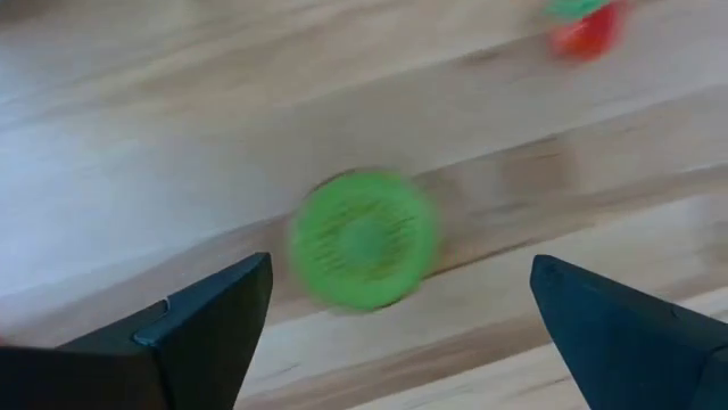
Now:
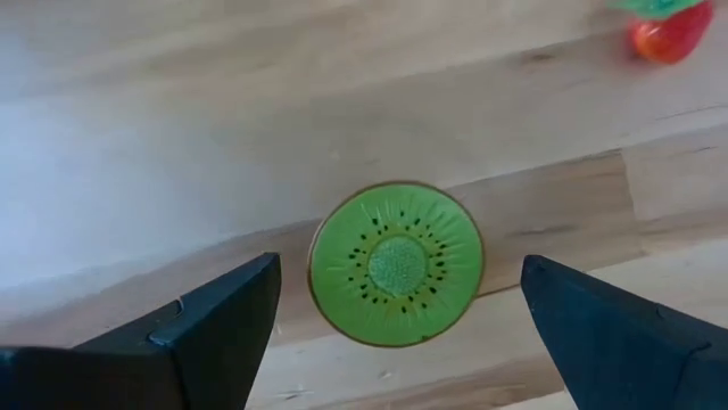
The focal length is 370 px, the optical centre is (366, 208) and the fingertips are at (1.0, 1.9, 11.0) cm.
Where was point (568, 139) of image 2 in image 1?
[512, 128]
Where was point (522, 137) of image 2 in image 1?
[475, 127]
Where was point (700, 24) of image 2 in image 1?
[611, 22]
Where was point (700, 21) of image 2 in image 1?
[611, 19]
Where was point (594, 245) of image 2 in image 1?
[545, 219]
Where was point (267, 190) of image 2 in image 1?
[254, 188]
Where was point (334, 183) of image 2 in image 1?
[314, 178]
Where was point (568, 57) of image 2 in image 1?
[508, 56]
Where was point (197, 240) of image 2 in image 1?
[193, 236]
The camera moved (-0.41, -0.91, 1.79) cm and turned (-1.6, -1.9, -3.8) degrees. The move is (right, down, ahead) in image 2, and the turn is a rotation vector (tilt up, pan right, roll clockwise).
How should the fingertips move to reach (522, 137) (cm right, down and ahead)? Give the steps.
In image 1: (475, 127)
Lens distortion: small
Corrected for the turn = (475, 127) rotated by (1.6, 1.9, 3.8) degrees = (495, 123)
Disparity in x = 495 - 522 = -27 px
Pixels from centre = 495 - 366 = 129 px
Depth = (focal length * move right - pixels from centre * move ahead) / disparity = (370 * (-0.41) - 129 * 1.79) / (-27) = (-151.7 - 230.91) / (-27) = -382.61 / (-27) = 14.2 cm
Right of the camera = (x - centre x) * depth / focal length = (522 - 366) * 14.2 / 370 = 6.0 cm
Down from the camera = (y - centre y) * depth / focal length = (137 - 208) * 14.2 / 370 = -2.7 cm
From the fingertips = (right, down, depth) - fingertips = (6.0, -2.7, 14.2) - (1.0, 1.9, 11.0) = (5.0, -4.6, 3.2) cm
Between the fingers? no
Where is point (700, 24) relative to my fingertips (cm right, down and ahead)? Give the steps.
In image 1: (611, 22)
Lens distortion: small
Corrected for the turn = (611, 22) rotated by (1.6, 1.9, 3.8) degrees = (645, 22)
Disparity in x = 645 - 700 = -55 px
Pixels from centre = 645 - 366 = 279 px
Depth = (focal length * move right - pixels from centre * move ahead) / disparity = (370 * (-0.41) - 279 * 1.79) / (-55) = (-151.7 - 499.41) / (-55) = -651.11 / (-55) = 11.8 cm
Right of the camera ~ 10.8 cm
Down from the camera ~ -5.9 cm
From the fingertips = (right, down, depth) - fingertips = (10.8, -5.9, 11.8) - (1.0, 1.9, 11.0) = (9.8, -7.8, 0.8) cm
Between the fingers? no
